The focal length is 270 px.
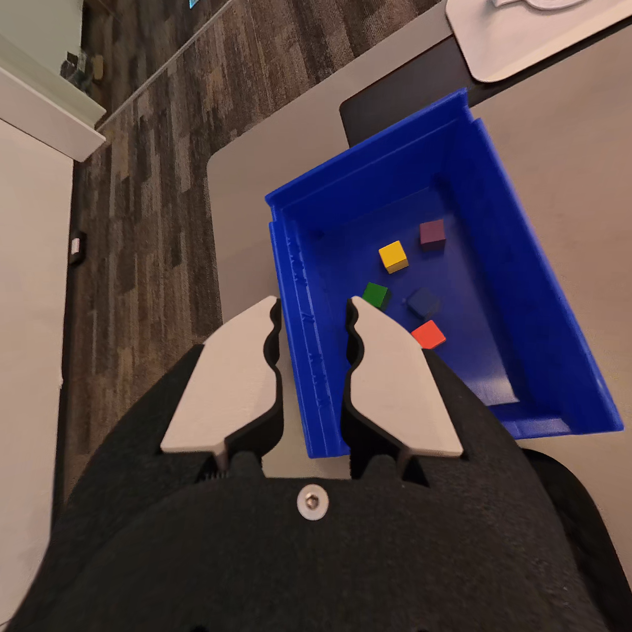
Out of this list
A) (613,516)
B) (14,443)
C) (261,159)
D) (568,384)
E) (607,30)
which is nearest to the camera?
(568,384)

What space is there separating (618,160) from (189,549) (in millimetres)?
423

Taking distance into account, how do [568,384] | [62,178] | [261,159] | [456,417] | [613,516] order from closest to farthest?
[456,417] → [568,384] → [613,516] → [261,159] → [62,178]

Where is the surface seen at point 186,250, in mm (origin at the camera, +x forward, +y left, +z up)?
(1638, 798, 401)

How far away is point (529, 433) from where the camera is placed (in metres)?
0.200

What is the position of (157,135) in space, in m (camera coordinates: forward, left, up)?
(2.021, 1.210, 1.376)

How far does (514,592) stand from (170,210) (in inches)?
84.88

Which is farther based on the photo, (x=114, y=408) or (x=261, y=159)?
(x=114, y=408)

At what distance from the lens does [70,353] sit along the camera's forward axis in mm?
2045

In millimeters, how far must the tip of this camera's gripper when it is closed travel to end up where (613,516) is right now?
313

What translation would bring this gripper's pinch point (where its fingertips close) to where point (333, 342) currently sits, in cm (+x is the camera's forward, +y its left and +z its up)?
(19.4, -2.3, -4.2)

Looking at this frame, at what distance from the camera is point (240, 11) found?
181.8 cm

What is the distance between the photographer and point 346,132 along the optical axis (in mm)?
396

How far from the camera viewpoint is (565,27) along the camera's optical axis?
290 mm

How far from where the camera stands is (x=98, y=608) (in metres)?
0.038

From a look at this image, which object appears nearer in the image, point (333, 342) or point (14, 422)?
point (333, 342)

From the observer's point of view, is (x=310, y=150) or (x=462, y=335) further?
(x=310, y=150)

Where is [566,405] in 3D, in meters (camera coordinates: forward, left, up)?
(0.200, -0.189, -0.067)

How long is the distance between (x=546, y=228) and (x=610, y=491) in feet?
0.797

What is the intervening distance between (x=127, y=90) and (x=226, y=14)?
1175mm

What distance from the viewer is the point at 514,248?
214mm

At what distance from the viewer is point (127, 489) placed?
0.054m

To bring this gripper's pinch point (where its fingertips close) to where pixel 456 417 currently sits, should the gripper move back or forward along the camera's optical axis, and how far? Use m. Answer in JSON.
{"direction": "back", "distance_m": 0.074}

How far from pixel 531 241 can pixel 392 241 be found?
0.164 m

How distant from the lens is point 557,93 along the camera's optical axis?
11.31 inches

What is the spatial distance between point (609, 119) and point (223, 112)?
2036 millimetres

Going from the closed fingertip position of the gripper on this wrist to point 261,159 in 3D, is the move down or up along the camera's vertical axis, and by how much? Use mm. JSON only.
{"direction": "up", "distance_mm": 265}
